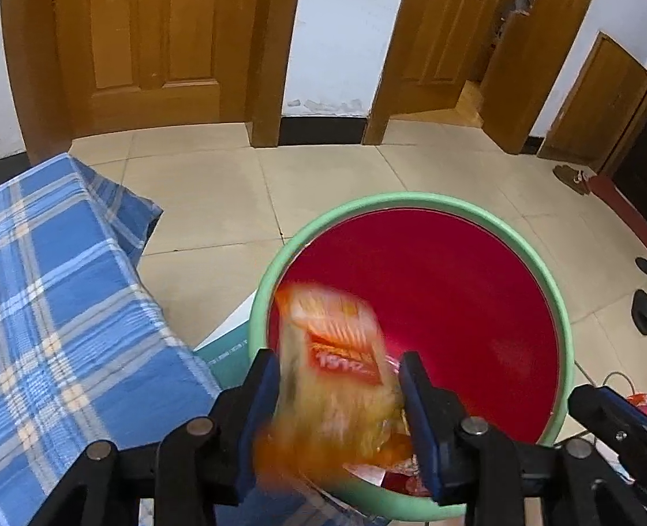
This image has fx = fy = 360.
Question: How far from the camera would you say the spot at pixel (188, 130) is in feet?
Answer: 4.2 feet

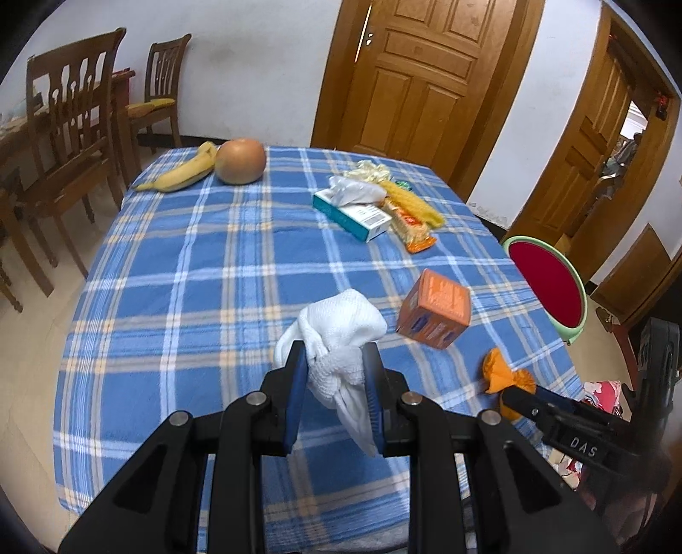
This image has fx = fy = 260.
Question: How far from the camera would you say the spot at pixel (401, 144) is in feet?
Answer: 4.8 feet

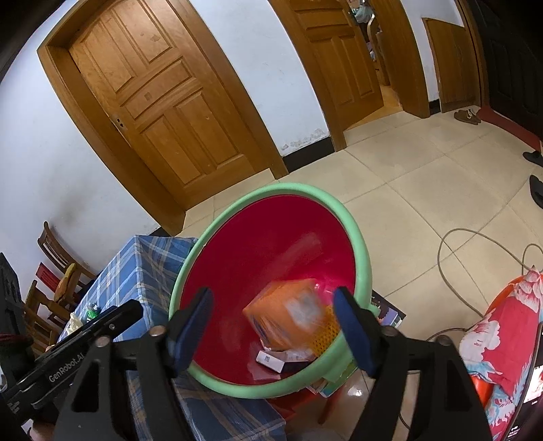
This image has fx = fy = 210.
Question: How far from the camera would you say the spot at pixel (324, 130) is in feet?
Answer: 3.8 feet

